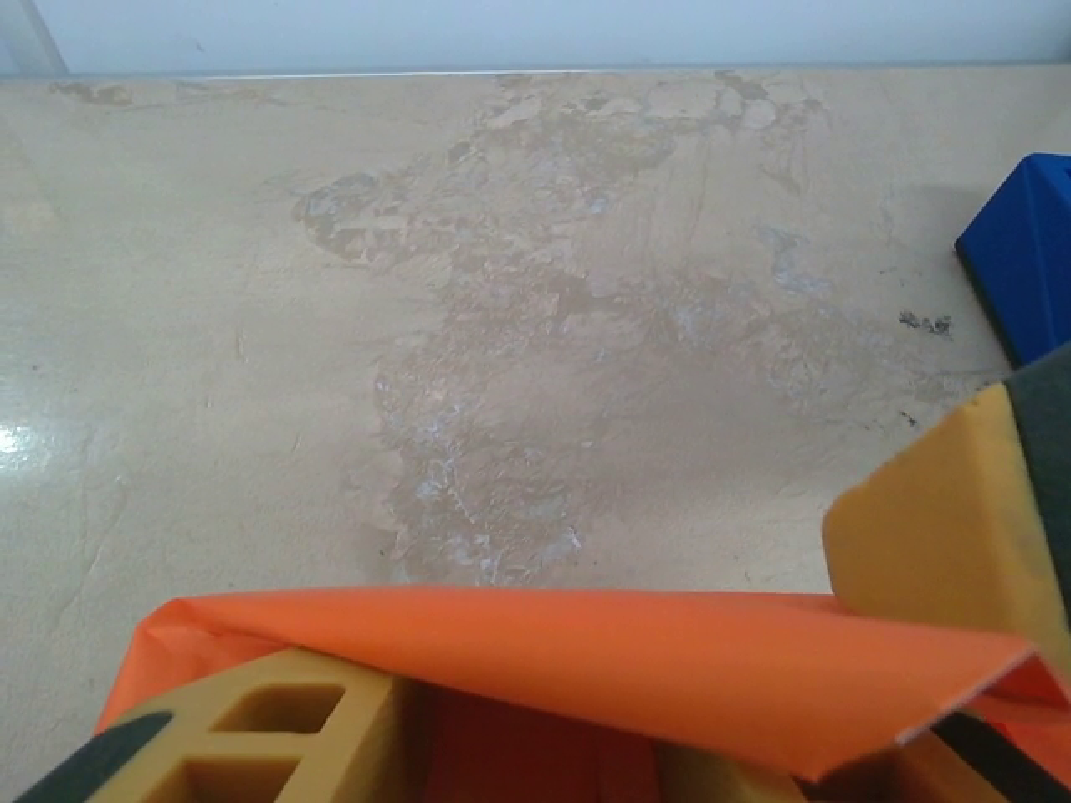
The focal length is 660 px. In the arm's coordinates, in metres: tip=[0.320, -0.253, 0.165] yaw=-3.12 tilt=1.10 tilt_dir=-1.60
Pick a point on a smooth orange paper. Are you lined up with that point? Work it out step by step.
Smooth orange paper: pixel (782, 681)
Where the gripper would land if lowered vertically: (534, 635)
Error right in the image ≈ 0.015 m
Error up in the image ≈ -0.016 m
Image right, in the arm's axes = (cos(yaw), sin(yaw)) = (cos(-3.12), sin(-3.12)) = (-1.000, -0.022)
Image up, in the arm's axes = (-sin(yaw), cos(yaw)) = (0.022, -1.000)
Move = error right × image right + error up × image up = 0.015 × (-1.000, -0.022) + (-0.016) × (0.022, -1.000) = (-0.015, 0.016) m
New position = tip + move = (0.320, -0.253) + (-0.015, 0.016) = (0.305, -0.237) m
Length of the move = √((-0.015)² + 0.016²) = 0.022 m
Lined up (within 0.02 m)? 0.022 ≥ 0.02, so no
